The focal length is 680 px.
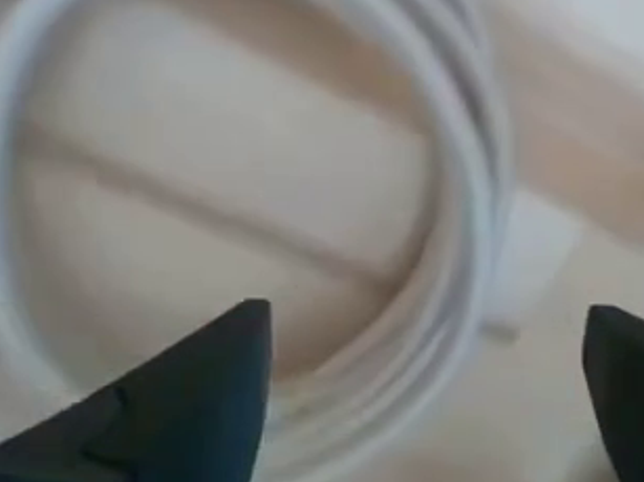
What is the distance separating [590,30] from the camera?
16.9 cm

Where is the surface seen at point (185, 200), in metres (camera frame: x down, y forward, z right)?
(-0.010, 0.173, -0.034)

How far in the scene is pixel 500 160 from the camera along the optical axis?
0.182 meters

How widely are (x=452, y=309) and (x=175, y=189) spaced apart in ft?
0.288

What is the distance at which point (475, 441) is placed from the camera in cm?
22.8

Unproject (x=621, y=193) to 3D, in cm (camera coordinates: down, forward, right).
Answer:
(-1.4, 19.3, 8.8)

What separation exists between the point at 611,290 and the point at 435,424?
7.1 centimetres

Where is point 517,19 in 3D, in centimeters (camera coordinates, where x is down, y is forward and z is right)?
(-5.6, 16.5, 4.9)

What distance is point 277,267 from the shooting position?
18.6cm

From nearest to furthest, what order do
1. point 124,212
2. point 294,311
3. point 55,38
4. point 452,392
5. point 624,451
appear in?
point 624,451, point 55,38, point 124,212, point 294,311, point 452,392

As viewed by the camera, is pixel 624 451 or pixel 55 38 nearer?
pixel 624 451

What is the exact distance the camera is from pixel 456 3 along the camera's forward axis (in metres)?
0.161

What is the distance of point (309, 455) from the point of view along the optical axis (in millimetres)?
218

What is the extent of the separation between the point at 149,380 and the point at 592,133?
0.148 m

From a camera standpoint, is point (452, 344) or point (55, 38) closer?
point (55, 38)

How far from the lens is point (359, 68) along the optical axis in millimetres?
164

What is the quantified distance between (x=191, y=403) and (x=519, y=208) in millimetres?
139

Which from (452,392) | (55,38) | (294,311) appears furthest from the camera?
(452,392)

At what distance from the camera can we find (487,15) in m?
0.164

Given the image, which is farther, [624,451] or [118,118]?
[118,118]

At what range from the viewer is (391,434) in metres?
0.220

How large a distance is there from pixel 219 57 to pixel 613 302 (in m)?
0.142

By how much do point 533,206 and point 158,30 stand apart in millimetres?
110
